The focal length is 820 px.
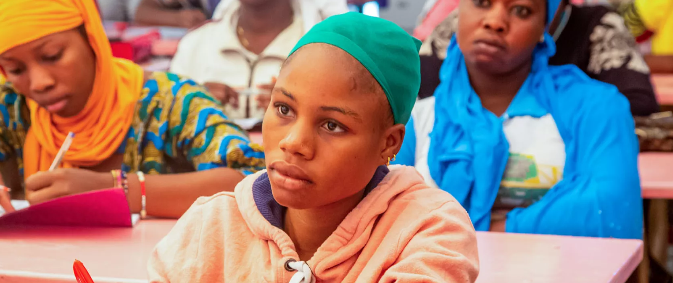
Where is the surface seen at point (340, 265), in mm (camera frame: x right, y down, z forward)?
(6, 176, 1167)

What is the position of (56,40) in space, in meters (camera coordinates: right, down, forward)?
(-0.67, -0.24, 1.97)

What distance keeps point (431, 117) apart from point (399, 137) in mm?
1243

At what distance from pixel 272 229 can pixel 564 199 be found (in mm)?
1180

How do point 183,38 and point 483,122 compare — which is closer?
point 483,122

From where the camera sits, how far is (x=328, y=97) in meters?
1.09

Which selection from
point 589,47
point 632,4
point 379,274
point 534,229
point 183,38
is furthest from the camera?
point 632,4

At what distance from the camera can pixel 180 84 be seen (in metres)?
2.23

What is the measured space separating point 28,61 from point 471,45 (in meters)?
1.14

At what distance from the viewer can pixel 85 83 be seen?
207 cm

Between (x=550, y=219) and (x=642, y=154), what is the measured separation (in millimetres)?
771

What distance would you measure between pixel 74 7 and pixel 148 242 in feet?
2.17

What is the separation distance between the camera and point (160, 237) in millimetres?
1824

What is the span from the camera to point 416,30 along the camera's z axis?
3758 mm

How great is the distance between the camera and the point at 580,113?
2259 millimetres

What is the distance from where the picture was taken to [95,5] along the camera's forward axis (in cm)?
218

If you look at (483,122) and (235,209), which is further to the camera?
(483,122)

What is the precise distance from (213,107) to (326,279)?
1.08 m

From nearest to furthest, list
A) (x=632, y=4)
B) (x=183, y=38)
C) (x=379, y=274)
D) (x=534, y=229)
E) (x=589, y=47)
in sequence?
(x=379, y=274)
(x=534, y=229)
(x=589, y=47)
(x=183, y=38)
(x=632, y=4)

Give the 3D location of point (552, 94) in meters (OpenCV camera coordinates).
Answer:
(0.61, -0.13, 2.32)

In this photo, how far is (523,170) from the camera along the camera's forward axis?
2272mm

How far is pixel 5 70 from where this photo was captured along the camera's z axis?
2002 millimetres
